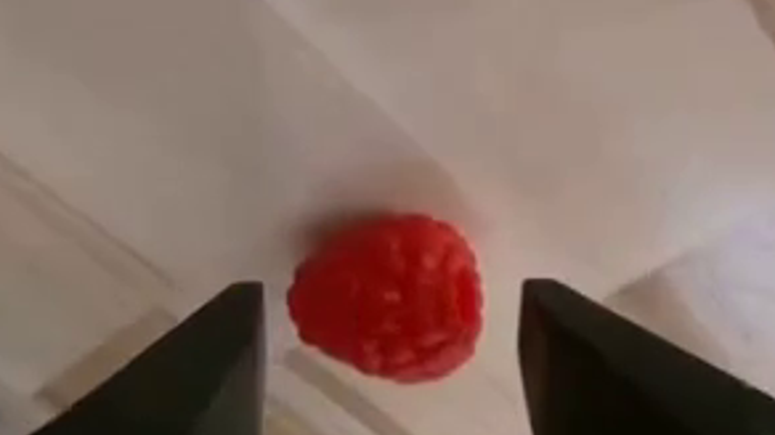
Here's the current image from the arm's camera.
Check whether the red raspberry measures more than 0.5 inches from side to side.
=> yes
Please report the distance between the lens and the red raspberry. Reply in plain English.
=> Looking through the camera, the red raspberry is about 4.6 inches away.
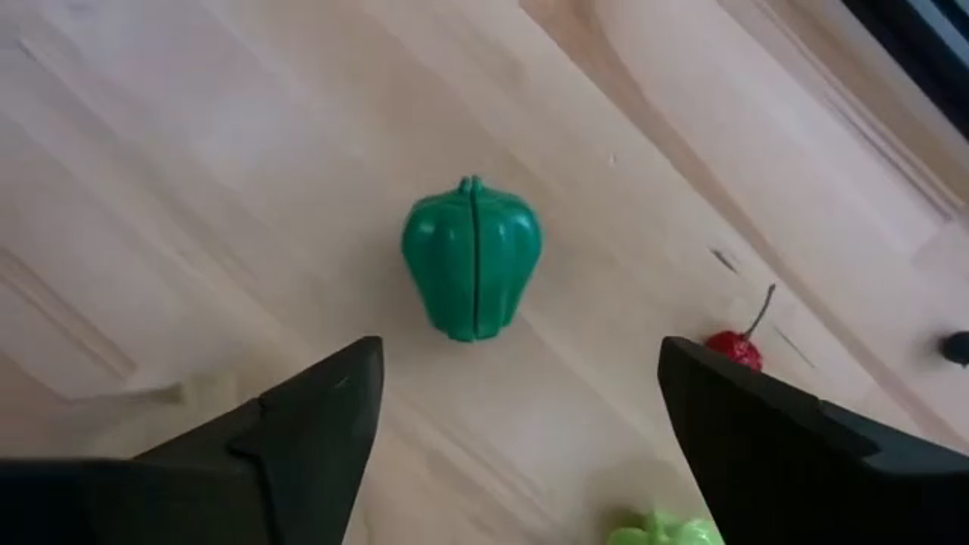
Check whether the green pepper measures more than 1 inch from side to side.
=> yes
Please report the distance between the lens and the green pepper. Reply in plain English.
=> Looking through the camera, the green pepper is about 6.4 inches away.
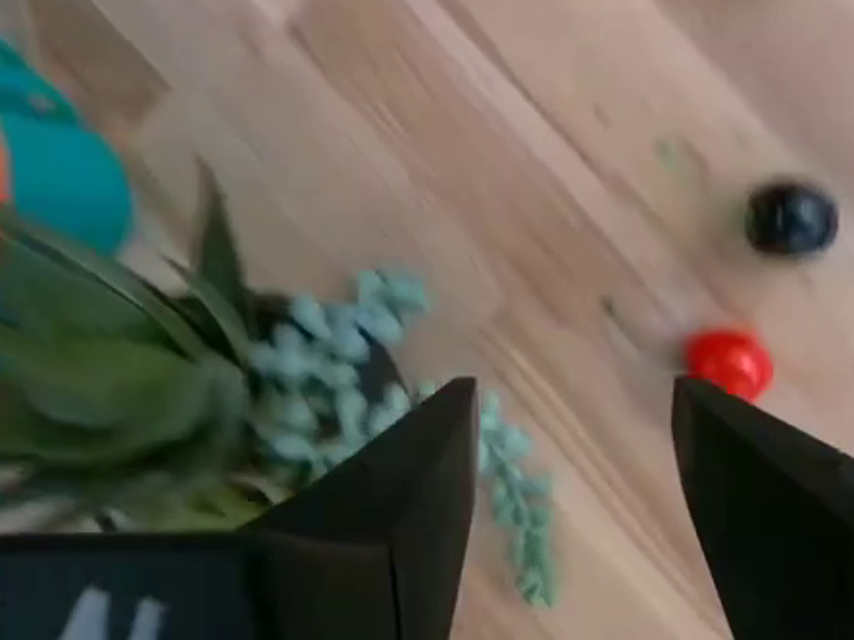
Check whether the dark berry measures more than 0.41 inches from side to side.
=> yes
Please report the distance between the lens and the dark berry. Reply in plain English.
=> Looking through the camera, the dark berry is about 6.6 inches away.
